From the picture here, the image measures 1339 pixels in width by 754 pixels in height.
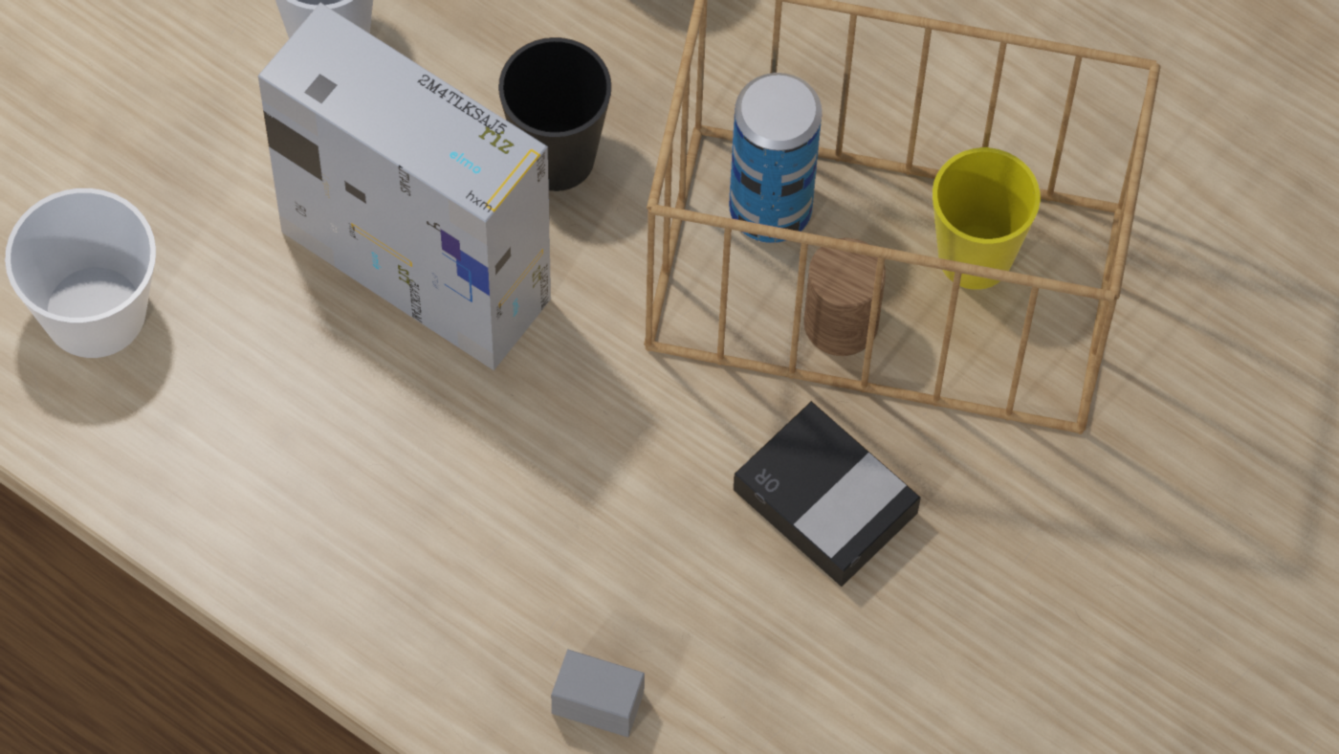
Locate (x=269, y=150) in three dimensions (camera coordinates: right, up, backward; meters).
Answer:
(-0.243, 0.137, -2.559)

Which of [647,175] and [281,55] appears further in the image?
[647,175]

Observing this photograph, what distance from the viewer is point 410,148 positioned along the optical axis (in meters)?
2.454

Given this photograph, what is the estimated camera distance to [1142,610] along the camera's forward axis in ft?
8.400

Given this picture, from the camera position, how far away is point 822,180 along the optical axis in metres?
2.681

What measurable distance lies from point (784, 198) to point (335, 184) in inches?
11.04

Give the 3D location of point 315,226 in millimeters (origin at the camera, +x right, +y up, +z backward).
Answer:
(-220, 93, -2613)

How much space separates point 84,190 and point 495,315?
26.5cm

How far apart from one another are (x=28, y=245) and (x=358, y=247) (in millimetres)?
202

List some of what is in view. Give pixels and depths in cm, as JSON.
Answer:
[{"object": "cylinder", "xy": [841, 299], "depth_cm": 256.4}]

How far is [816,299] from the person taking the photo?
257.5 centimetres

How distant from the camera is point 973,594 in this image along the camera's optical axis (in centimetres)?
256.3

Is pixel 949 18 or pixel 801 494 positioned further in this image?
pixel 949 18

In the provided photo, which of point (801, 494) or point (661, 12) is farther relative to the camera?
point (661, 12)

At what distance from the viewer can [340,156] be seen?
8.181 feet

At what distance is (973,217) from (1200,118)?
0.557 ft

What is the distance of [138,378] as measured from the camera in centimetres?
261.6

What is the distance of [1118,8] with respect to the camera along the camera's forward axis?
2.737 meters
